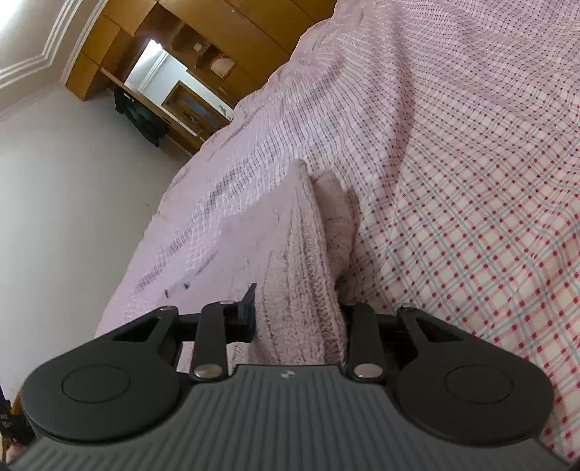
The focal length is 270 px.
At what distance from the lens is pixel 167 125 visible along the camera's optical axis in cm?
291.9

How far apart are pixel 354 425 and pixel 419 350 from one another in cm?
3.2

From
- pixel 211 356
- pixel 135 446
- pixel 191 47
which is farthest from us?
pixel 191 47

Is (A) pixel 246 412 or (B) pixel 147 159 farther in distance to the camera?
(B) pixel 147 159

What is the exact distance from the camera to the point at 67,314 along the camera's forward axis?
138.8 cm

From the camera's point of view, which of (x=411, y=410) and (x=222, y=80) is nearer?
(x=411, y=410)

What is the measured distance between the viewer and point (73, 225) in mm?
1762

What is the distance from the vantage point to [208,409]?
46mm

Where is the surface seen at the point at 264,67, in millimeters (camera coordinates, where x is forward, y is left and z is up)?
(2379, 241, 1681)

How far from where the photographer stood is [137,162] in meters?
2.665

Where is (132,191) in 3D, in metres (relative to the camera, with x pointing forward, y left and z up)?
(2.396, 1.551, 0.437)

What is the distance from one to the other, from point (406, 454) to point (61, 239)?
2.405m

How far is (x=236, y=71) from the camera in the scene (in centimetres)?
243.4

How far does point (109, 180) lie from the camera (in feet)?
7.437

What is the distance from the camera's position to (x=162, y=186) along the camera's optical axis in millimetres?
2721

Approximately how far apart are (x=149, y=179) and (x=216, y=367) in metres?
3.046

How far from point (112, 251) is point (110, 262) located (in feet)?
0.346

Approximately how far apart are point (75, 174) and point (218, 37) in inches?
76.45

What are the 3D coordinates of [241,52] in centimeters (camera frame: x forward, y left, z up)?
(228.0, 46.5, 182.7)

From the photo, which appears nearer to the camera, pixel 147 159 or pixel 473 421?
pixel 473 421

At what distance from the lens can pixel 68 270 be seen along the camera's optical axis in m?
1.548

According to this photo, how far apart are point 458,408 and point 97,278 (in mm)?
2256

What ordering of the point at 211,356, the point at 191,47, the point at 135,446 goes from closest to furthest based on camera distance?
the point at 135,446
the point at 211,356
the point at 191,47
